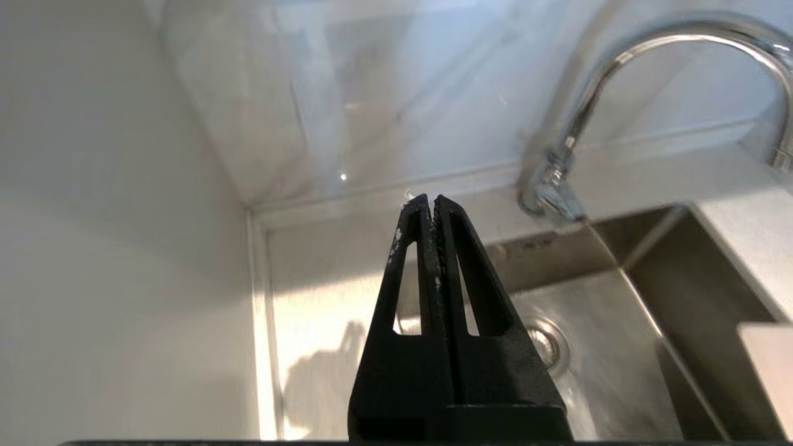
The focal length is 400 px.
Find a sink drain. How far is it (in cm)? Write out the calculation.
Position in the image: (549, 341)
Opposite edges: (536, 317), (563, 369)
Span in the image = √((563 − 536)² + (369 − 317)²) = 59 px
Real span ≈ 10.2 cm
Distance from the camera = focal length × real span ÷ span in the image = 400 × 10.2 ÷ 59 = 69.2 cm
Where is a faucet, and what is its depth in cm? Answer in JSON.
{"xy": [736, 31], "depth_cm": 37.2}
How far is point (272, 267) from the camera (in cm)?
56.7
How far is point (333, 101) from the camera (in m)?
0.455
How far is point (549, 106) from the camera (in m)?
0.545
